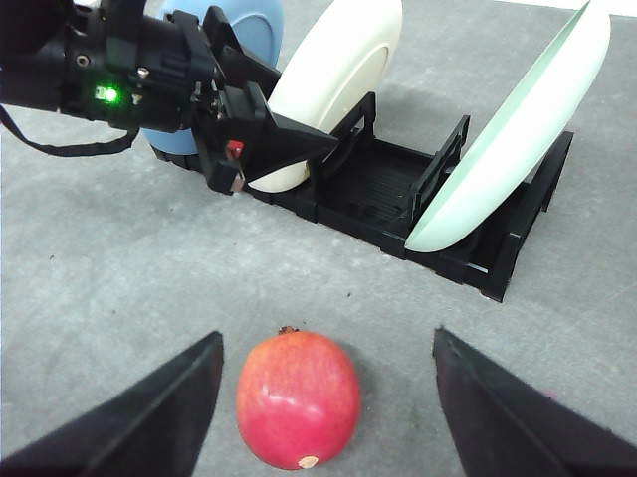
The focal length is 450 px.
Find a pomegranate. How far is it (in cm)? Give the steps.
Position in the image: (300, 398)
Opposite edges: (236, 387), (359, 413)
Size in the image = sqrt((359 - 236)**2 + (413 - 387)**2) = 126 px
Actual size ~ 7.5 cm
Depth = focal length * actual size / size in the image = 450 * 7.5 / 126 = 26.8 cm
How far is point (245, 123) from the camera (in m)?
0.260
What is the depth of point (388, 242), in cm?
38.0
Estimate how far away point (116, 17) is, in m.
0.225
